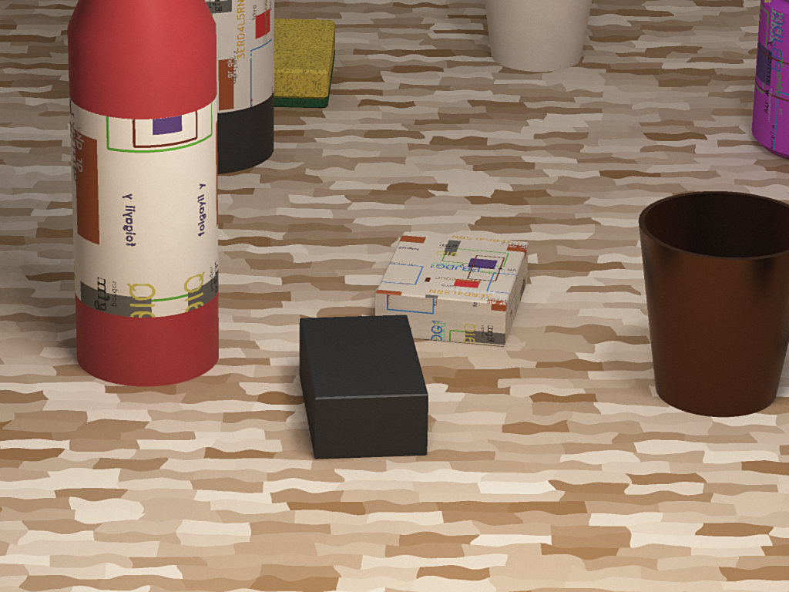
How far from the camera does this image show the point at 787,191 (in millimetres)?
1884

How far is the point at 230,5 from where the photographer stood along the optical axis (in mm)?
1853

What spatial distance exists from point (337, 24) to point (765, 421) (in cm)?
64.7

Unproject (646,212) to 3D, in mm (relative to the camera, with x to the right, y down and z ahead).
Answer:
(131, -43, 1606)

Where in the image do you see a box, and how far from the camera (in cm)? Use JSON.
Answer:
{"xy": [363, 387], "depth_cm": 155.0}

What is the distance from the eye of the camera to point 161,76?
155.6 cm

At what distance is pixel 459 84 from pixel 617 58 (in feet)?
0.398

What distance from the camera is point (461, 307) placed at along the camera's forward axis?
1.670 m

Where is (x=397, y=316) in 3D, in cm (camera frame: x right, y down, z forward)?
(0.2, 1.1, 162.7)

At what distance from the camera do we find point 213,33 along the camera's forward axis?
5.169 feet

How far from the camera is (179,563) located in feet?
4.772

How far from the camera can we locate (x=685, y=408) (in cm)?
160.7

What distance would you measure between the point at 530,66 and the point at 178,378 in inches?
20.56

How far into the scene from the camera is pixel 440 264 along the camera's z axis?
1.710m

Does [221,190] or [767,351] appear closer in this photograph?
[767,351]

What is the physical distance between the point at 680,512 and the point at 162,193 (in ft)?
1.021

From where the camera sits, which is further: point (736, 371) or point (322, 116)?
point (322, 116)

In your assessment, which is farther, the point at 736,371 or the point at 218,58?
the point at 218,58
